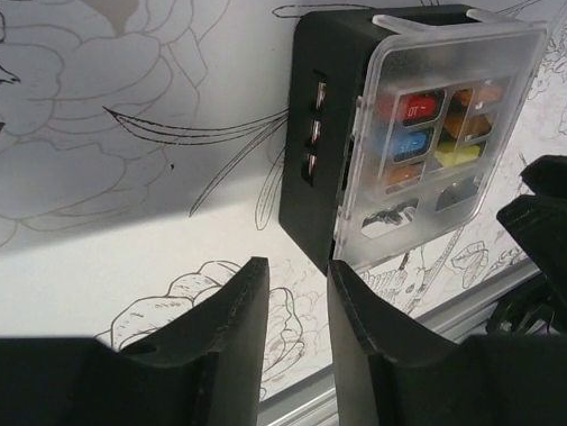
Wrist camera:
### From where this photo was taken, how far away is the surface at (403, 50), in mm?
116 mm

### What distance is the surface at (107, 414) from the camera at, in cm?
3.6 cm

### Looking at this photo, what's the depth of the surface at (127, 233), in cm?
14.7 cm

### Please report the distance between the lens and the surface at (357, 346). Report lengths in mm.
75 mm

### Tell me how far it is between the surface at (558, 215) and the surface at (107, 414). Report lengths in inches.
6.0 in

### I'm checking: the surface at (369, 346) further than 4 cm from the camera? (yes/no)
Yes

